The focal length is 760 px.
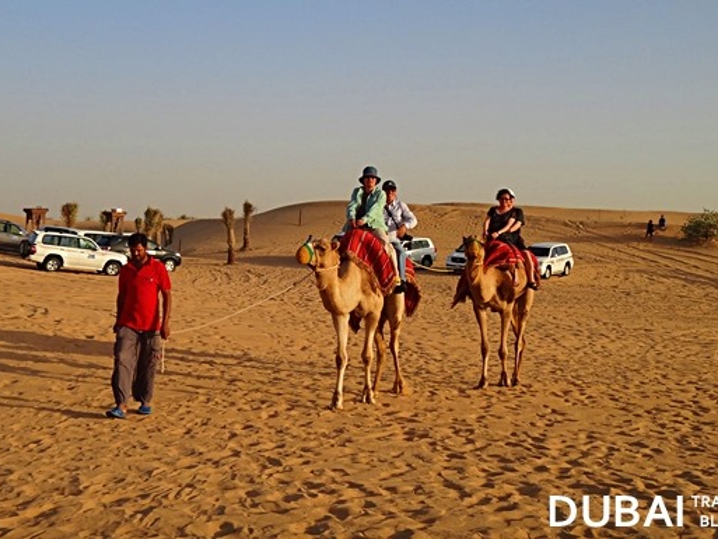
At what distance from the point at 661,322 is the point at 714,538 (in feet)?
54.0

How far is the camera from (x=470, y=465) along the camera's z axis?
705 centimetres

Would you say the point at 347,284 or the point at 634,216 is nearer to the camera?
the point at 347,284

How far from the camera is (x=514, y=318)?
472 inches

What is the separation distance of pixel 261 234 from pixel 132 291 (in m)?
54.9

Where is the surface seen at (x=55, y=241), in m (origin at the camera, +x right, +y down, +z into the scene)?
(-12.77, -1.18, 31.53)

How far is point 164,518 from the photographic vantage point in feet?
18.5

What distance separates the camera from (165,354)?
42.3 ft

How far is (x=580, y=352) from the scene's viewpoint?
1493 cm

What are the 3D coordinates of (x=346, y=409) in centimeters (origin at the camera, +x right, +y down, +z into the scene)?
(-16, 174, 941)

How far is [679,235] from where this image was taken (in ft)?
172

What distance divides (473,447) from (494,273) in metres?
3.76

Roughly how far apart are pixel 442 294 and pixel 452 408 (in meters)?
18.3

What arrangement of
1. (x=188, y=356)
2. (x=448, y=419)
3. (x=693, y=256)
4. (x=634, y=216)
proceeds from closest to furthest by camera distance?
(x=448, y=419) < (x=188, y=356) < (x=693, y=256) < (x=634, y=216)

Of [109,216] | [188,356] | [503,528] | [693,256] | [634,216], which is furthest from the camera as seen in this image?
[634,216]

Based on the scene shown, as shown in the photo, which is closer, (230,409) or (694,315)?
(230,409)

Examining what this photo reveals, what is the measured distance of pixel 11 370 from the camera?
36.9 ft

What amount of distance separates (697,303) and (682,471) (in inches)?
864

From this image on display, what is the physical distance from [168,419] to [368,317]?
285 cm

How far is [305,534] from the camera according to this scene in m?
5.37

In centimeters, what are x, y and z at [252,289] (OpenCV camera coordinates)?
(-402, 74, 2859)

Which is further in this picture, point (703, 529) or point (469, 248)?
point (469, 248)

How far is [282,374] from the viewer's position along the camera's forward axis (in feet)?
38.5
